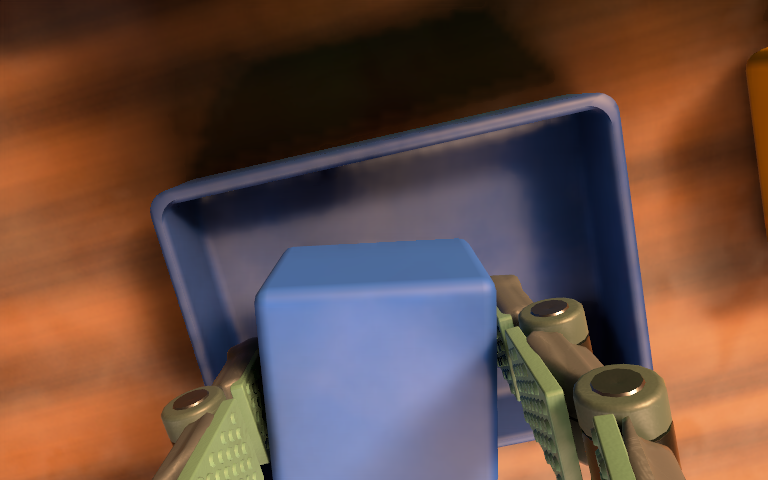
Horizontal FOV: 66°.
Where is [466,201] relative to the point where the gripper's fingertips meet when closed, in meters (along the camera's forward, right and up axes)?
(0.061, 0.033, 0.052)

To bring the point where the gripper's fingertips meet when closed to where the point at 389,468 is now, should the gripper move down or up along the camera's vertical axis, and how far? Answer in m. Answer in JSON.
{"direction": "down", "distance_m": 0.022}

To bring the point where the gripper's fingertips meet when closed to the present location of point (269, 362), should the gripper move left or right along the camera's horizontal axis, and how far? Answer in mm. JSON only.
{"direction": "left", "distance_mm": 27}

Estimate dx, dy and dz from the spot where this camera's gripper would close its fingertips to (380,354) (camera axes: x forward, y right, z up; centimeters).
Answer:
(-2.2, 0.0, 0.9)

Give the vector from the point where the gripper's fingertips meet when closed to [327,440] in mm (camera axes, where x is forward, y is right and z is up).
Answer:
(-17, -13, -14)

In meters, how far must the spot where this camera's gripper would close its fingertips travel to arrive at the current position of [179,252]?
0.086

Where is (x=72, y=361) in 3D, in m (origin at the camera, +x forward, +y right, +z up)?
(0.247, -0.131, -0.051)

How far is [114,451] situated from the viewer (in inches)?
10.10

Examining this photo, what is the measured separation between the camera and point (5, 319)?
24.3 centimetres

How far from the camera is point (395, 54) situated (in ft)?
0.721

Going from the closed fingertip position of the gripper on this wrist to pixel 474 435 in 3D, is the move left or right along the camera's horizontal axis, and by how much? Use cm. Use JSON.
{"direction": "right", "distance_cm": 2.4}

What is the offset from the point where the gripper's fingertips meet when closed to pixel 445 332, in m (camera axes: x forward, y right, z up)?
(-0.023, 0.016, 0.015)

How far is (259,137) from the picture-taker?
22.6 cm

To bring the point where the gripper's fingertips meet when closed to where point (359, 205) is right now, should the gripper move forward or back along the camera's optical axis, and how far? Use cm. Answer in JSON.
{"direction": "forward", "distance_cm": 6.1}

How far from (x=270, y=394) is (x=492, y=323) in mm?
58

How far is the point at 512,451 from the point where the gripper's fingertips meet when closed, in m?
0.121

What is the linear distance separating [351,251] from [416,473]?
0.064 meters

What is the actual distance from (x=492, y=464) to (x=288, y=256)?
8.0 centimetres

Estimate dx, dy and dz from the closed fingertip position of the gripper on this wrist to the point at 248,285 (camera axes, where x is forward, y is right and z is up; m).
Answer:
(0.068, -0.053, 0.019)

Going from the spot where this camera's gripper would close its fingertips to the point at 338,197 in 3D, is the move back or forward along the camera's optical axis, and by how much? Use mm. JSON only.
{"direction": "forward", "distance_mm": 60}
